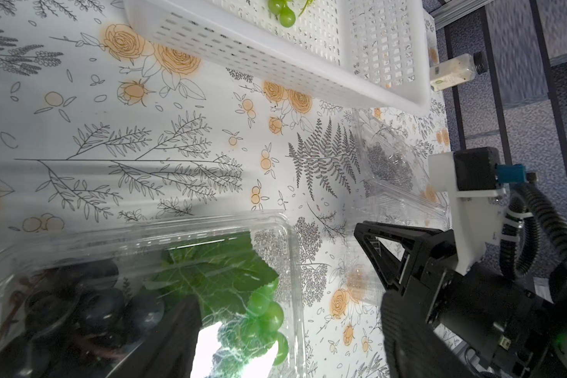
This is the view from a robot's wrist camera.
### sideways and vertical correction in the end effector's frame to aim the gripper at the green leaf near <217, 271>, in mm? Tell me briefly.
It's 46 millimetres left and 54 millimetres down.

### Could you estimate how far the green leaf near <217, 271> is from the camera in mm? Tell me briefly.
Looks like 172 millimetres.

